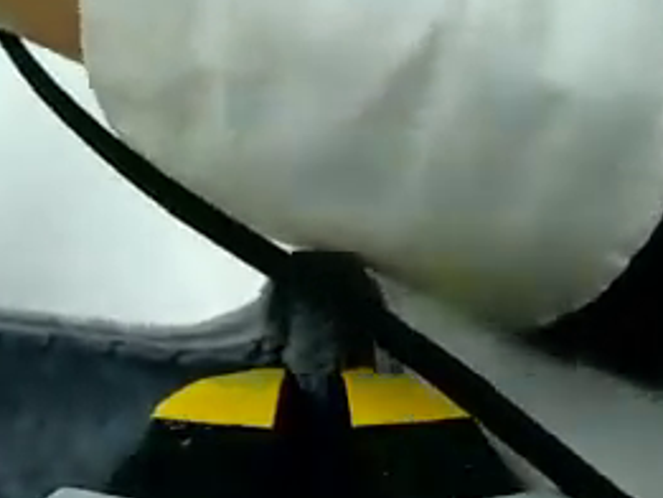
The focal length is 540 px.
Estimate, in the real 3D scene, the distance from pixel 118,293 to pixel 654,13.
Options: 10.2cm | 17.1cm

17.1cm

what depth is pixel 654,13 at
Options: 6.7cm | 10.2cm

6.7cm

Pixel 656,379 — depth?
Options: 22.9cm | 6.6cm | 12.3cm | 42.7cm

12.3cm

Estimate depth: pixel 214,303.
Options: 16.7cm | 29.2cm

16.7cm

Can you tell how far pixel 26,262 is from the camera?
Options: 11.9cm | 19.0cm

19.0cm

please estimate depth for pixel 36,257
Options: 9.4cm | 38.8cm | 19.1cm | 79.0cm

19.1cm

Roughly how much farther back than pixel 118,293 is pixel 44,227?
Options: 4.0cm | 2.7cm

2.7cm

